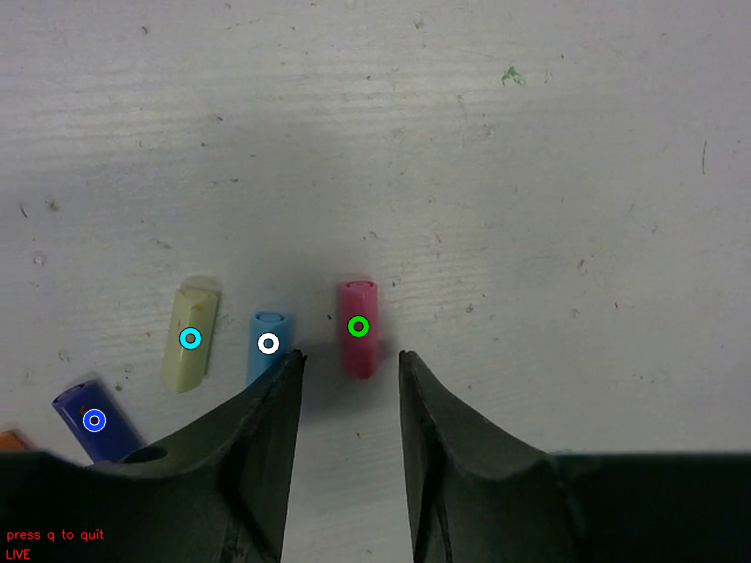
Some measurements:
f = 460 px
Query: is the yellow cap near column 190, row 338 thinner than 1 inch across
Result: yep
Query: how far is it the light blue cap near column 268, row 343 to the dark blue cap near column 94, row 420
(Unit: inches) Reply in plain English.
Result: 2 inches
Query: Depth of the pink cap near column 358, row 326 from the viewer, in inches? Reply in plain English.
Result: The camera is 6 inches from the pink cap near column 358, row 326.
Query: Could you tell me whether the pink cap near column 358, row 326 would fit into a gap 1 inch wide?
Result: yep
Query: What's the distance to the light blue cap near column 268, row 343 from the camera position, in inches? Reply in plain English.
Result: The light blue cap near column 268, row 343 sits about 6 inches away.
